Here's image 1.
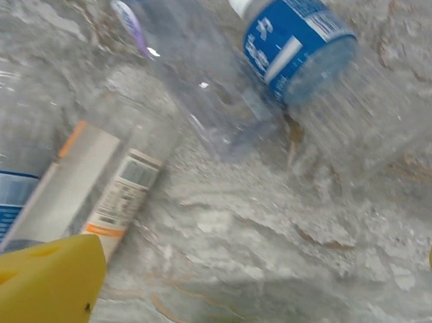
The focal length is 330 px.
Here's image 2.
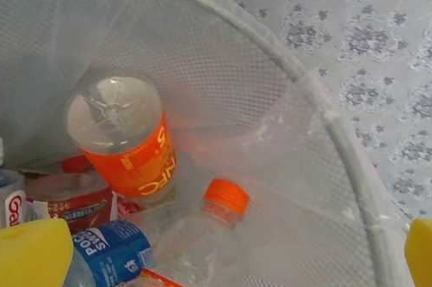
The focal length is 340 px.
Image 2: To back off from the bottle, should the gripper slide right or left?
Right
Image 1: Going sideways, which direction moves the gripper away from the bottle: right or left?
Left
